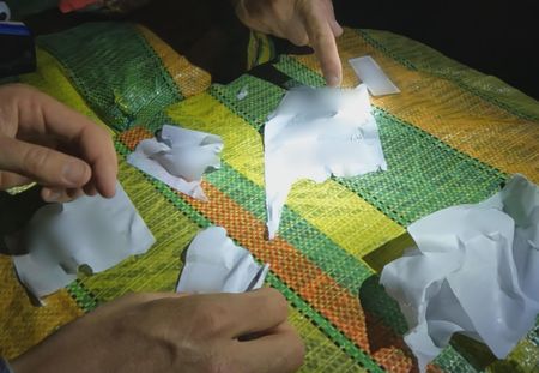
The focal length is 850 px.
For a two-finger grasp, how wide is the white plastic wrapping at <318, 142>?
Options: 27.1 cm | 14.3 cm
-> 14.3 cm
Which has more distance from the camera: the white plastic wrapping at <318, 142> or the small white plastic scrap at <77, 240>?
Options: the white plastic wrapping | the small white plastic scrap
-> the white plastic wrapping
